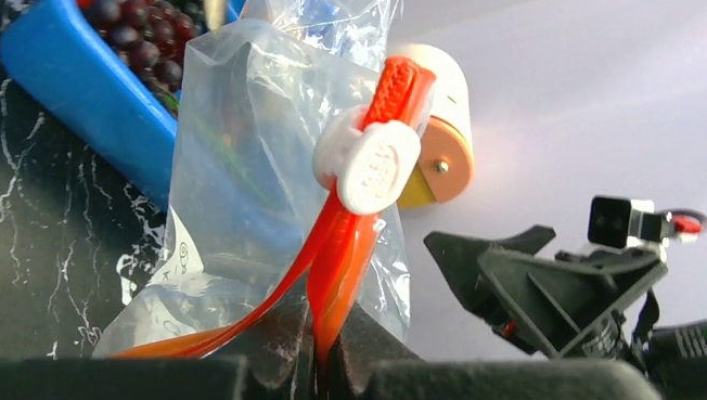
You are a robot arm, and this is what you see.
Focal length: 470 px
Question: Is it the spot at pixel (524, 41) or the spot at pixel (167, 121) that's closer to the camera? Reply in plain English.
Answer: It's the spot at pixel (167, 121).

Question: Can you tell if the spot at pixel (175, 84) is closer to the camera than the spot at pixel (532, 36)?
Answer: Yes

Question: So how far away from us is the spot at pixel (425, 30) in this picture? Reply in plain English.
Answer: Close to 99.4 cm.

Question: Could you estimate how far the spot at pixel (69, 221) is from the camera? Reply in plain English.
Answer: I'd say 38.1 cm.

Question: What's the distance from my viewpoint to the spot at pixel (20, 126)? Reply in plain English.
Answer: Roughly 35.6 cm.

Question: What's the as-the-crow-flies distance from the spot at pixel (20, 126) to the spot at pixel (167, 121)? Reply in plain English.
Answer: It's about 13.3 cm.

